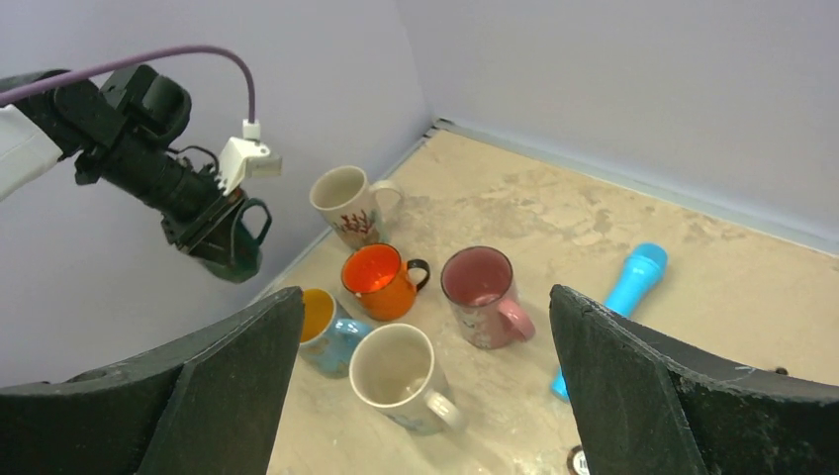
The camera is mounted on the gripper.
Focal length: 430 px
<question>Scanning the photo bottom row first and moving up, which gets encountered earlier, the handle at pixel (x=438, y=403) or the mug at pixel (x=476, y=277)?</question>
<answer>The handle.</answer>
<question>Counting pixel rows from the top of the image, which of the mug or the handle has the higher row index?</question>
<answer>The handle.</answer>
